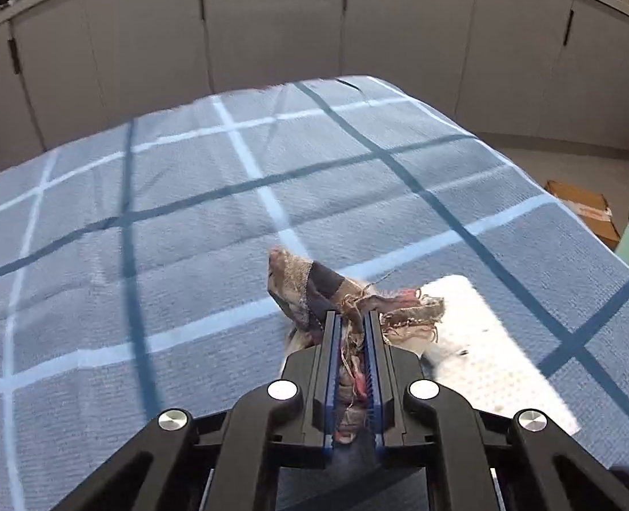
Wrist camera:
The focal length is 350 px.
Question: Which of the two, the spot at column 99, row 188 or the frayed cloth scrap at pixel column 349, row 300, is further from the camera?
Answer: spot at column 99, row 188

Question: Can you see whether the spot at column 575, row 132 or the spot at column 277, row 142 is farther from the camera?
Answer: spot at column 575, row 132

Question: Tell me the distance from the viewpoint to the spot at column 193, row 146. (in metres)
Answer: 0.294

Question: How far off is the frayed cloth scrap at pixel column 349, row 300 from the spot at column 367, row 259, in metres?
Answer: 0.083

